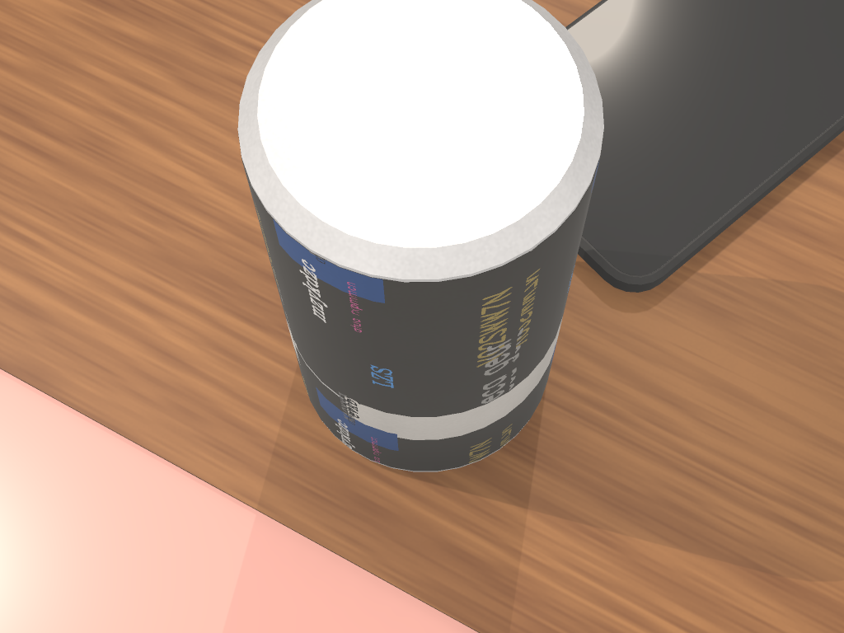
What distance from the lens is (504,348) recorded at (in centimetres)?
24.8

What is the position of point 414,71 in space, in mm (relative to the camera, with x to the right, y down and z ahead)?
(-1, -44, 221)

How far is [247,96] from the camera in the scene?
0.22 metres

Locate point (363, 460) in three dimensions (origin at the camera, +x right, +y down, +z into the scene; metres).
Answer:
(-0.015, 0.037, 0.319)

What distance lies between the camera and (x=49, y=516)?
1.033 feet

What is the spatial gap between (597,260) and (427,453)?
7.6 centimetres

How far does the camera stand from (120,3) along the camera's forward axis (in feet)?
1.24

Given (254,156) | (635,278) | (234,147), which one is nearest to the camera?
(254,156)

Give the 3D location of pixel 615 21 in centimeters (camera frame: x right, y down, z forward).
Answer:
(5.7, -8.7, 36.3)

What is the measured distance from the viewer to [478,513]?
0.31m

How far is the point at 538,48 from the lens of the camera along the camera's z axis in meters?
0.22

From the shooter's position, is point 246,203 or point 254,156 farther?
point 246,203

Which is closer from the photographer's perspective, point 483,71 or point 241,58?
point 483,71

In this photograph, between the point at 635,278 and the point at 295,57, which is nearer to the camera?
the point at 295,57

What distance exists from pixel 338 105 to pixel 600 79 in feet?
0.51

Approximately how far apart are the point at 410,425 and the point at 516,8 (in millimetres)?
99

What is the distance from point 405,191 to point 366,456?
0.12m

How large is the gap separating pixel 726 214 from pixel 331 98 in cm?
15.5

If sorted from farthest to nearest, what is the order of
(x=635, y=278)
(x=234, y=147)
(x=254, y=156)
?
(x=234, y=147)
(x=635, y=278)
(x=254, y=156)

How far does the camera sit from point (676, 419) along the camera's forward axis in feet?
1.06

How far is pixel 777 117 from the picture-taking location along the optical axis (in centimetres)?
34.9

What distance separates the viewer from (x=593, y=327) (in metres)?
0.33

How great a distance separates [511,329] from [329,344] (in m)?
0.04
